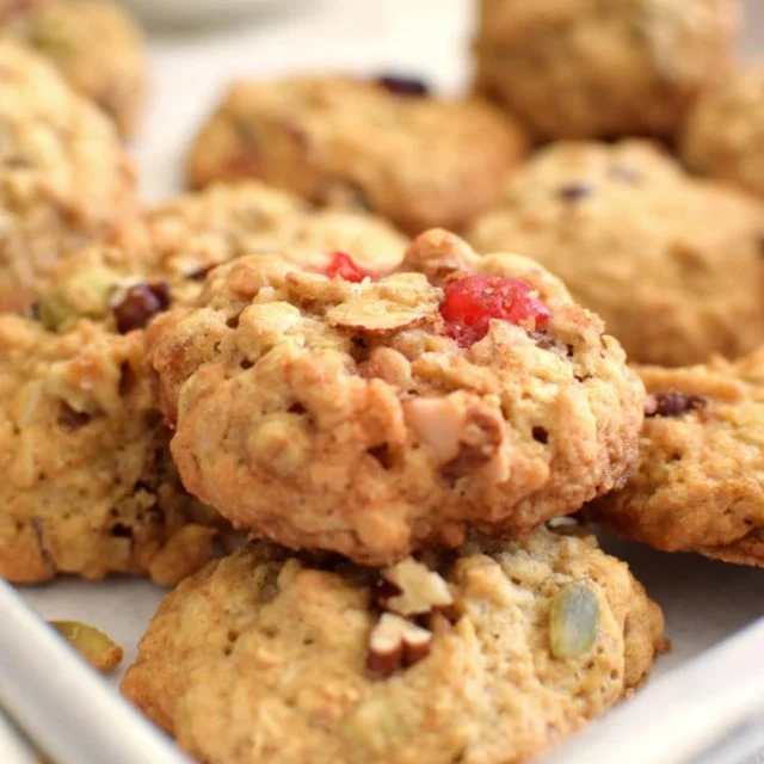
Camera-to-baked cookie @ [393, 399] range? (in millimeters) 222 mm
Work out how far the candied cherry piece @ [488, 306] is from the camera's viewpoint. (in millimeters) 241 mm
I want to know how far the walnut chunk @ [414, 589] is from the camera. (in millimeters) 225 mm
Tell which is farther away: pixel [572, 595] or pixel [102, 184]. pixel [102, 184]
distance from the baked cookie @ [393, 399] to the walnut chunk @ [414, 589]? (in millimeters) 25 mm
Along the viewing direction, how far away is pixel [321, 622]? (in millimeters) 223 mm
